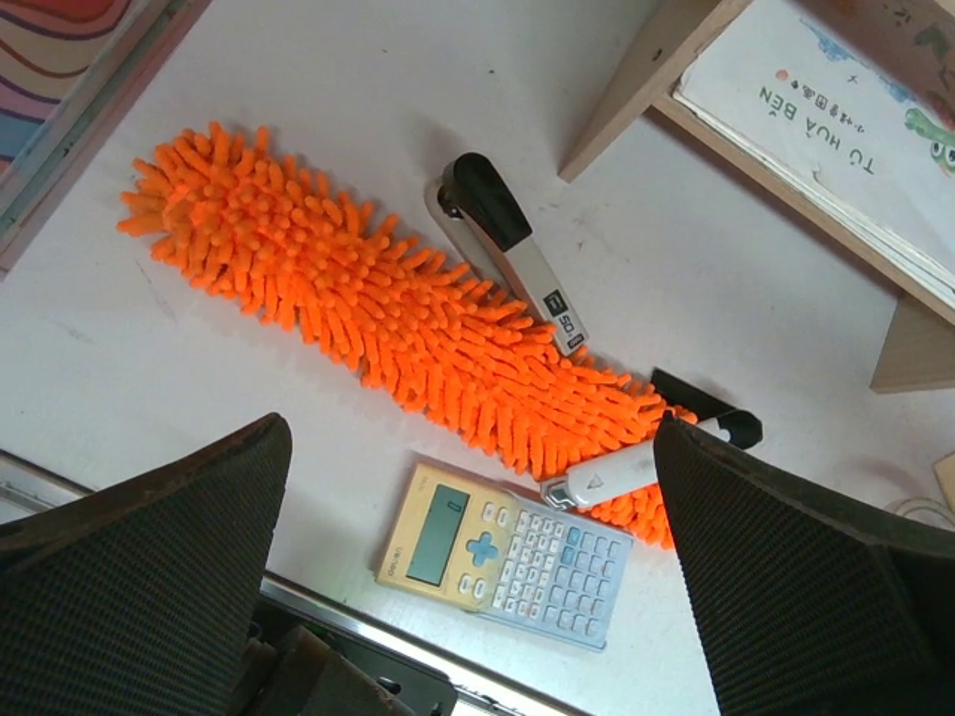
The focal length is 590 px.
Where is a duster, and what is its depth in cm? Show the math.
Pixel: (390, 306)
Endpoints: (154, 157), (605, 457)
Apparent size = √((605 - 154)² + (457 - 157)²) = 542 px
True size ≈ 33.0 cm
Distance from the camera = focal length × true size / apparent size = 590 × 33.0 / 542 = 35.9 cm
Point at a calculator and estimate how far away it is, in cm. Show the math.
Pixel: (508, 551)
Endpoints: (395, 519), (619, 589)
Apparent size = √((619 - 395)² + (589 - 519)²) = 235 px
True size ≈ 15.9 cm
Distance from the camera = focal length × true size / apparent size = 590 × 15.9 / 235 = 39.9 cm
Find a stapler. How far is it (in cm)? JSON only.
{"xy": [508, 246], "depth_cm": 36.5}
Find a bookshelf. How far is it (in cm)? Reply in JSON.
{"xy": [642, 76], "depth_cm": 34.4}
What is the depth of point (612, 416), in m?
0.386
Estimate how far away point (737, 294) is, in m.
0.470
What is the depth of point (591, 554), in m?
0.391
